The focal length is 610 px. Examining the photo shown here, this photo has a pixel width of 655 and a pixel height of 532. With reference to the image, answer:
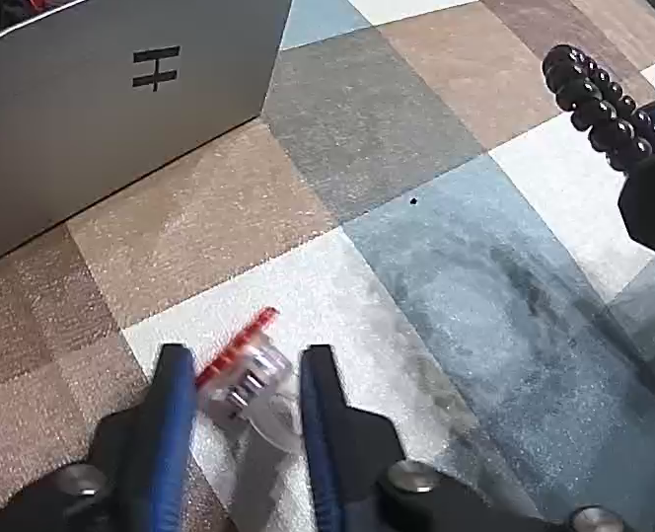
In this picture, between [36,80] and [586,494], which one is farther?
[586,494]

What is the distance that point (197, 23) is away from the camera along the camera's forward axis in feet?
0.388

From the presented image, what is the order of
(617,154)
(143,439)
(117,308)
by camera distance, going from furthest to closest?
(117,308), (617,154), (143,439)

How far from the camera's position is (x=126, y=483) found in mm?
80

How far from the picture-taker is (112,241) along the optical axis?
0.468 feet

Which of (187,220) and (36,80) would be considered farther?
(187,220)

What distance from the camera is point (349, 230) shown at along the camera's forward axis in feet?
0.537

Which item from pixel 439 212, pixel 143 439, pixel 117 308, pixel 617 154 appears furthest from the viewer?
pixel 439 212

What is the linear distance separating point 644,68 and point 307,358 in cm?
24.2

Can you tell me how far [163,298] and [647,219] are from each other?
0.108 meters

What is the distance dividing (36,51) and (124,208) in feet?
0.199

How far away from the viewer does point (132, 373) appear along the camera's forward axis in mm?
129

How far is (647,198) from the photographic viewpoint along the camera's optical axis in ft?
0.349

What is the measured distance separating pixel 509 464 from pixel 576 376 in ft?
0.118

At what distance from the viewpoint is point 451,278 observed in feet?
0.546

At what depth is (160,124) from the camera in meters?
0.138

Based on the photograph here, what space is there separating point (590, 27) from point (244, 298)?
0.225m

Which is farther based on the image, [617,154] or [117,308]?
[117,308]

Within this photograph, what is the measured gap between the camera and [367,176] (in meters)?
0.175

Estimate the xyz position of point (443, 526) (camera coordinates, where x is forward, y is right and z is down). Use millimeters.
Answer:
(72, 15, 33)

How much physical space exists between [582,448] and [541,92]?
13.5cm

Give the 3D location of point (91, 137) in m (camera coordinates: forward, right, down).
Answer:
(0.122, -0.051, -0.027)

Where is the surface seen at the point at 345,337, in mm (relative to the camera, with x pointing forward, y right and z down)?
(149, 5, 17)
